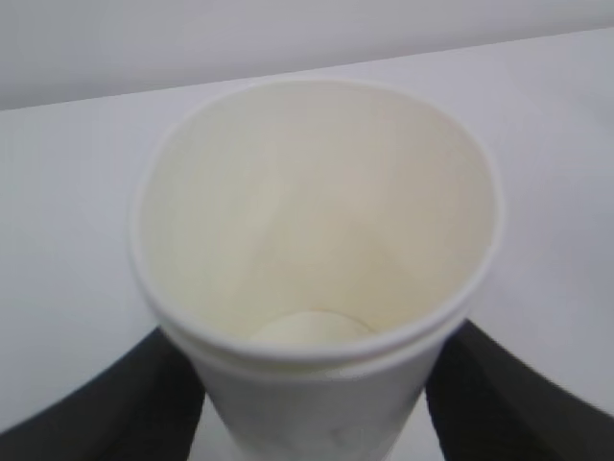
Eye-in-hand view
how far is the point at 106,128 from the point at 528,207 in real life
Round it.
0.25 metres.
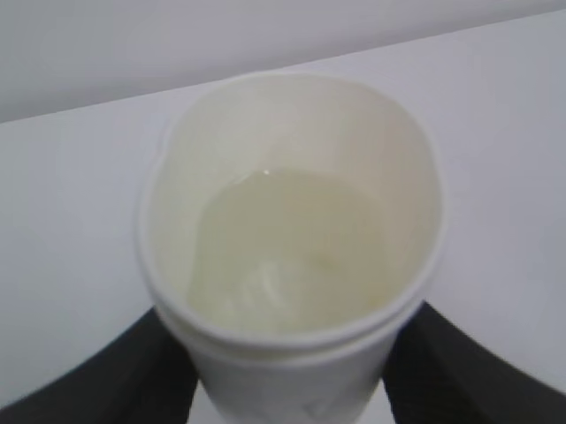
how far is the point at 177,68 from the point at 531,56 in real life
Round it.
0.34 metres.
